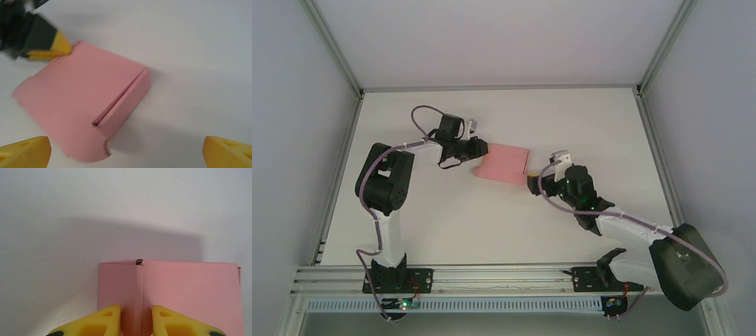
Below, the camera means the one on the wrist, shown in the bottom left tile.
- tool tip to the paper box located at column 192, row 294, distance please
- Distance from the claw tips to the paper box located at column 192, row 294 is estimated at 40 millimetres.
